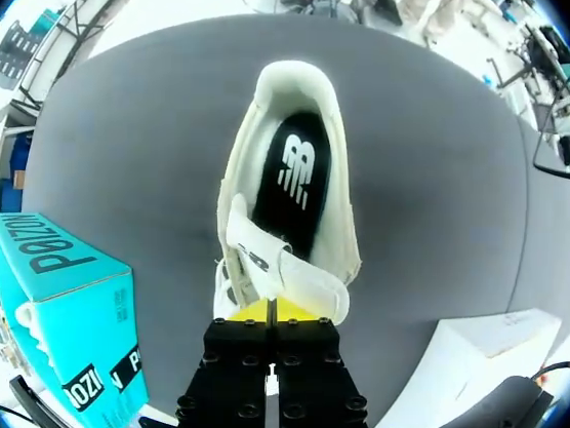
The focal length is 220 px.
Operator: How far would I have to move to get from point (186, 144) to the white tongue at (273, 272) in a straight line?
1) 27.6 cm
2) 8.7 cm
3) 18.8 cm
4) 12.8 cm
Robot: 3
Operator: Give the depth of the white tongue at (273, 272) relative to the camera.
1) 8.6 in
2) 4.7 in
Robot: 2
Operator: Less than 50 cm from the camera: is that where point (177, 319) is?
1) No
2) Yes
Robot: 2
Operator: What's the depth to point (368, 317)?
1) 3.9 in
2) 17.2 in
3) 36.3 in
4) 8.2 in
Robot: 4
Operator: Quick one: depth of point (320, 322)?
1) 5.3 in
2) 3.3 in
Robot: 2
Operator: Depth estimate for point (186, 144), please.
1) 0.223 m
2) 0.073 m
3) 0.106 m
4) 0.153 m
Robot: 1
